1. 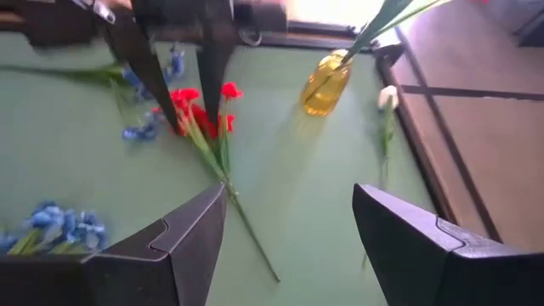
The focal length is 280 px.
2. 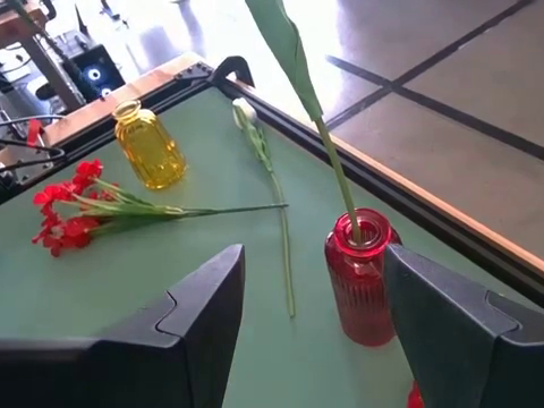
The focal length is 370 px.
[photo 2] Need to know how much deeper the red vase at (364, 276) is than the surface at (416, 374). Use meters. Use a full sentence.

The distance from the camera to the red vase at (364, 276) exceeds that to the surface at (416, 374) by 0.14 meters.

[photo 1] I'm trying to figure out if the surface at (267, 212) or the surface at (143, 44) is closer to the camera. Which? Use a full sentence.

The surface at (267, 212) and the surface at (143, 44) differ in depth, and the closer of them is the surface at (143, 44).

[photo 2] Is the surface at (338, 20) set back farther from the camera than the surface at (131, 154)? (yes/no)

Yes

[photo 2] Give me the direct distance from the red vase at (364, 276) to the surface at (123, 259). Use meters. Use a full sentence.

The direct distance between the red vase at (364, 276) and the surface at (123, 259) works out to 0.30 meters.

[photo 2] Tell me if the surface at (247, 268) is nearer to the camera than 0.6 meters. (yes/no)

Yes

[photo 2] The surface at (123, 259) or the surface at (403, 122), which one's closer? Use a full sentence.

Between the surface at (403, 122) and the surface at (123, 259), the one that comes first in depth is the surface at (123, 259).

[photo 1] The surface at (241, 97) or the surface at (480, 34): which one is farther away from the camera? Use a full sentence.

Seen from the camera, of the surface at (241, 97) and the surface at (480, 34) the further one is the surface at (480, 34).

